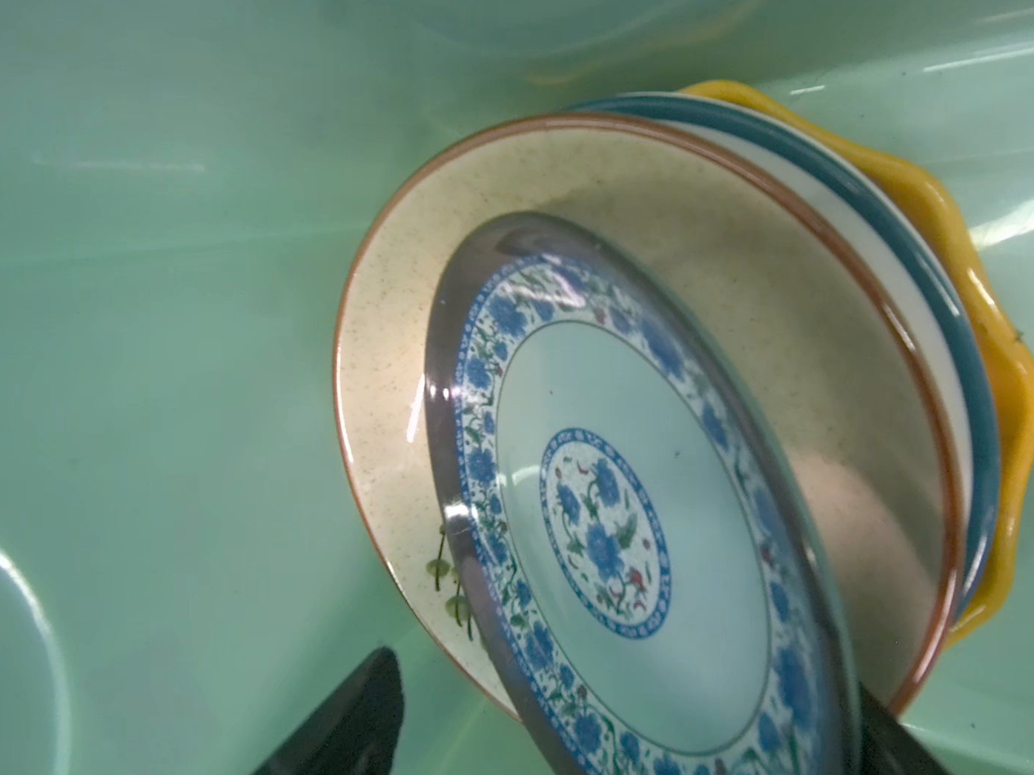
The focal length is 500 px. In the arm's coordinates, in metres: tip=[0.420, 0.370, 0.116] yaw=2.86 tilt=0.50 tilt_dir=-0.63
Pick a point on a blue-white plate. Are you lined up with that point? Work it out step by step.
Blue-white plate: pixel (611, 542)
Going straight down, the gripper lands at: (651, 562)
Error right in the picture ≈ -0.015 m
Error up in the picture ≈ -0.004 m
Picture right, in the arm's axes = (cos(yaw), sin(yaw)) = (cos(2.86), sin(2.86)) = (-0.961, 0.278)
Picture up, in the arm's axes = (-sin(yaw), cos(yaw)) = (-0.278, -0.961)
Move = error right * picture right + error up * picture up = -0.015 * (-0.961, 0.278) + (-0.004) * (-0.278, -0.961) = (0.016, 0.000) m
Target = tip + move = (0.420, 0.370) + (0.016, 0.000) = (0.436, 0.370) m
Length of the move = sqrt(0.016^2 + 0.000^2) = 0.016 m
Lined up (within 0.02 m)? 0.016 < 0.02, so yes
